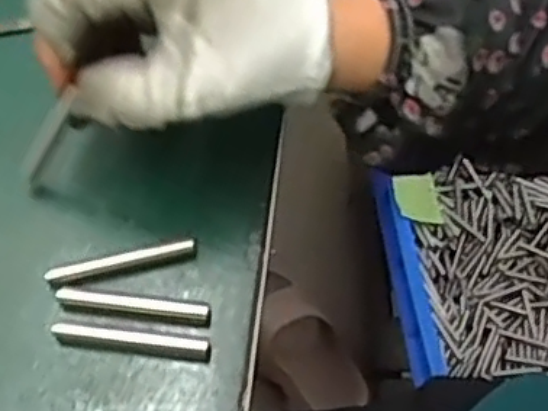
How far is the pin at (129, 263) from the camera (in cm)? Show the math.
Opposite edges: (45, 280), (196, 247)
Actual size ≈ 6.0 cm
Apparent size = √((196 − 45)² + (280 − 247)²) = 155 px
Focal length ≈ 820 px
Depth = focal length × actual size / apparent size = 820 × 6.0 / 155 = 31.7 cm
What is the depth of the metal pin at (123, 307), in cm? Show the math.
Opposite edges: (56, 296), (210, 316)
Actual size ≈ 5.9 cm
Apparent size = √((210 − 56)² + (316 − 296)²) = 155 px
Depth = focal length × actual size / apparent size = 820 × 5.9 / 155 = 31.2 cm
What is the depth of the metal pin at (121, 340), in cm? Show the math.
Opposite edges: (50, 329), (210, 351)
Actual size ≈ 6.0 cm
Apparent size = √((210 − 50)² + (351 − 329)²) = 162 px
Depth = focal length × actual size / apparent size = 820 × 6.0 / 162 = 30.4 cm
